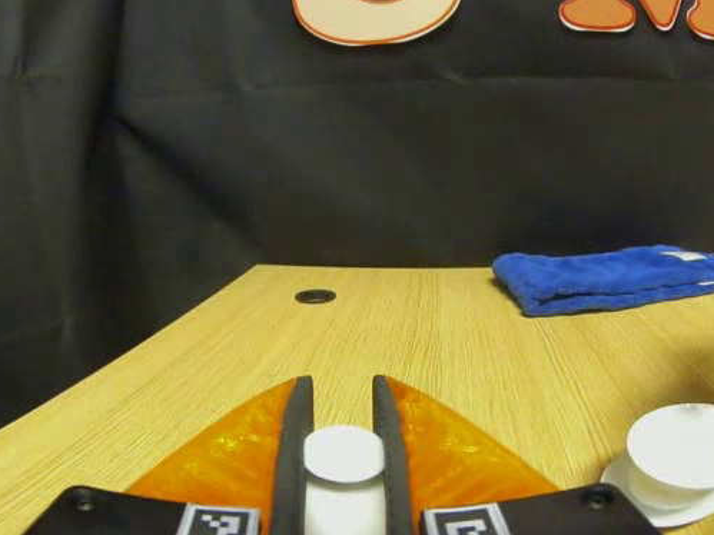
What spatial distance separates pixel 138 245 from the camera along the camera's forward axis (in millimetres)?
801

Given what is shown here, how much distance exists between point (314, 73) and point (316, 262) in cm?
37.1

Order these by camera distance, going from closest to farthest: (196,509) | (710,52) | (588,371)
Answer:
(196,509), (588,371), (710,52)

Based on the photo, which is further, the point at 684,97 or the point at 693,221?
the point at 693,221

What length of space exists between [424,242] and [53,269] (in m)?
0.582

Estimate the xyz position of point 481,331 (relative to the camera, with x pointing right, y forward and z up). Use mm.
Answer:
(147, 530, -90)

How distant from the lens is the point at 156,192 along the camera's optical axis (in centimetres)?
77.0

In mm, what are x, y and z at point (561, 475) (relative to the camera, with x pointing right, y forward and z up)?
(140, 266, -171)

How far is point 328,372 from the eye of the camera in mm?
442

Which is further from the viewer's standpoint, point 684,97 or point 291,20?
point 291,20

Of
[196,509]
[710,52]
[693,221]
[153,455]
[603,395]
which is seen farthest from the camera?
[693,221]

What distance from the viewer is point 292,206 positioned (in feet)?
2.551

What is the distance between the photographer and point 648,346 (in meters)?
0.428

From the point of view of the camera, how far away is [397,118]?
677 mm

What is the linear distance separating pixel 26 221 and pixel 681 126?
0.983 m

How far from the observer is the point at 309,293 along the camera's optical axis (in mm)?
679

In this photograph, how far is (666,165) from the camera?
0.588 meters

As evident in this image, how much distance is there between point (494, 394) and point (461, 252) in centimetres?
38.7

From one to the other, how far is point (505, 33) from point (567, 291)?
0.435 meters

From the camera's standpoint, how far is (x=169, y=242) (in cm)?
81.1

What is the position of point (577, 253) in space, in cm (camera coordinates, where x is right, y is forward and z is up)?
(36.0, 69.1, 1.2)

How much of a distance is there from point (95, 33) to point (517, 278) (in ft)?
2.603
